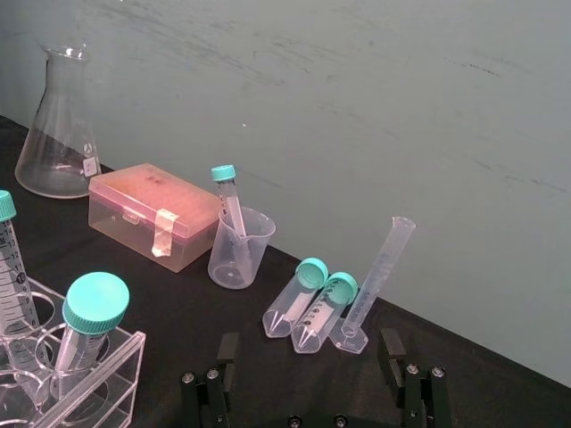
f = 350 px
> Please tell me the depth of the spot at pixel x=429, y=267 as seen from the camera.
The depth is 25.7 inches.
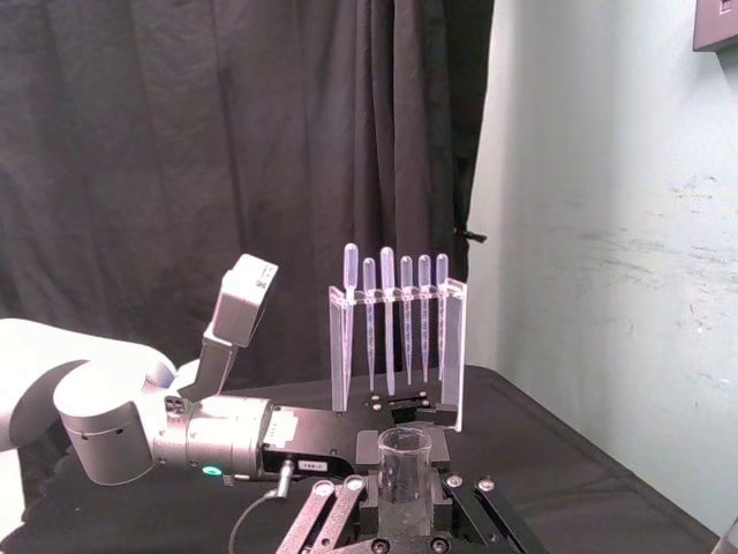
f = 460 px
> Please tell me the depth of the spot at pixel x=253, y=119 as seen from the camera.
The depth is 43.3 inches.
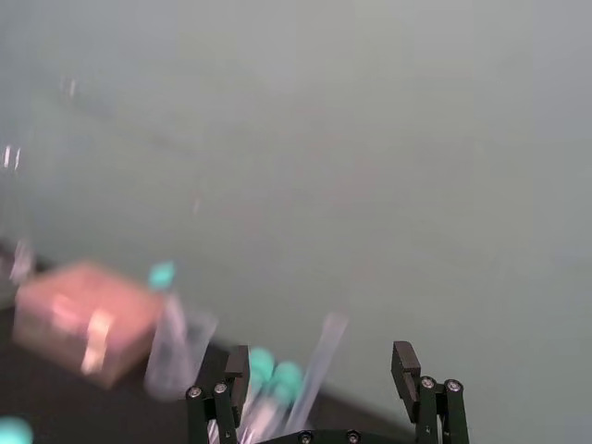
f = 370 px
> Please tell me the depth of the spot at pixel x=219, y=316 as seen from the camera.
The depth is 30.4 inches.
